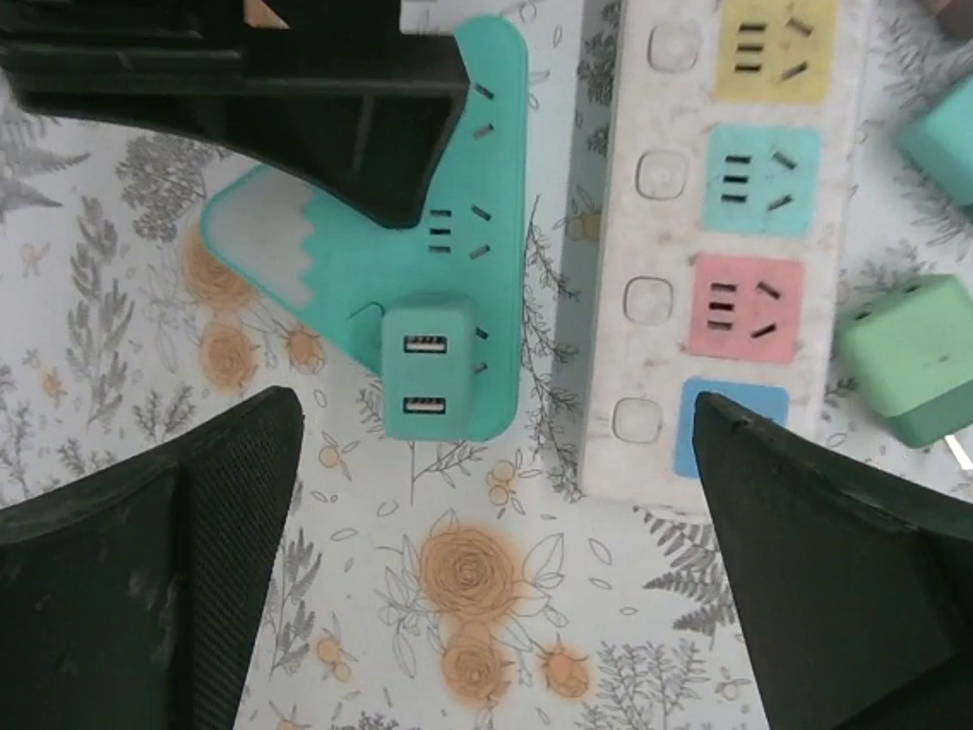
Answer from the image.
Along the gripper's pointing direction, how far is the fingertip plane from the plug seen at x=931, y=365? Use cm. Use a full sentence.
The remaining forward travel before the fingers are even with the plug seen at x=931, y=365 is 4.6 cm.

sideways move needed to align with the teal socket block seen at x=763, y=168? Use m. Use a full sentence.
For the fingers to line up with the teal socket block seen at x=763, y=168, the hand should shift 0.087 m right.

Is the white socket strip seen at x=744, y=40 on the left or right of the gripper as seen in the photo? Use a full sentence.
Relative to the gripper, the white socket strip seen at x=744, y=40 is on the right.

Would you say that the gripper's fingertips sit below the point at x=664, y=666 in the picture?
No.

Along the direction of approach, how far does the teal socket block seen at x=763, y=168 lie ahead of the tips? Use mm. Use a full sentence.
Along where the gripper points, the separation between its tips and the teal socket block seen at x=763, y=168 is 97 mm.

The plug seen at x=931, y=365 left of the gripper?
no

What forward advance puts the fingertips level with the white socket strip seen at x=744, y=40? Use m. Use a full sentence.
The white socket strip seen at x=744, y=40 lies ahead of the gripper tips, along the gripper axis, by 0.127 m.

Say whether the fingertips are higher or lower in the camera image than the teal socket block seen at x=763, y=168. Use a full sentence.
In the camera image, the fingertips appear lower than the teal socket block seen at x=763, y=168.

